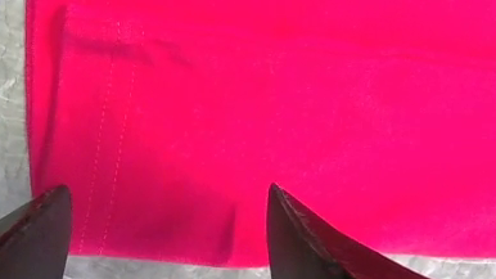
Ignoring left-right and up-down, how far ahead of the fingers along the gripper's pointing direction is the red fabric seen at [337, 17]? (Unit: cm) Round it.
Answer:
5 cm.
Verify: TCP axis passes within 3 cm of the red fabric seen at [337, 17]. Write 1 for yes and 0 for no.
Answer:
0
